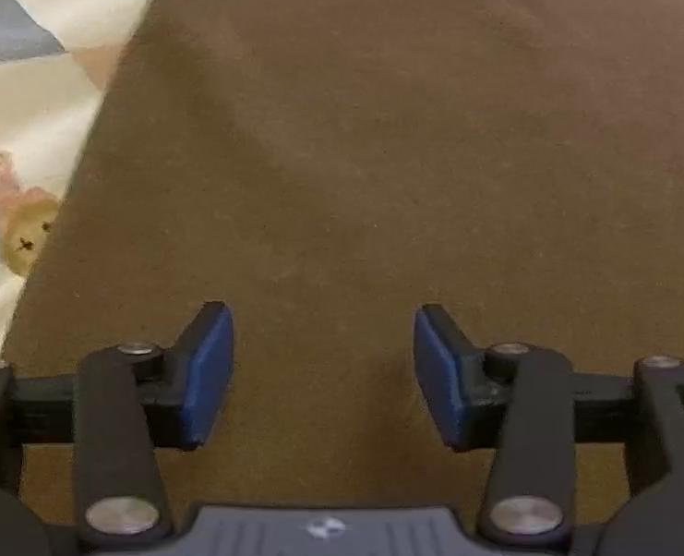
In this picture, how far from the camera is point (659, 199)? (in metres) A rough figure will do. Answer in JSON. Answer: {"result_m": 0.23}
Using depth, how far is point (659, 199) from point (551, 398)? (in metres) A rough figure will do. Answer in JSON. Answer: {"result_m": 0.17}
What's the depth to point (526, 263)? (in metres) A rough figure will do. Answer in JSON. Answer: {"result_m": 0.22}
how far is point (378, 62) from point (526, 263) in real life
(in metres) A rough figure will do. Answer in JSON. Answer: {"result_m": 0.09}
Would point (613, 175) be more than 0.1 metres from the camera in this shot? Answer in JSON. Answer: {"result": true}
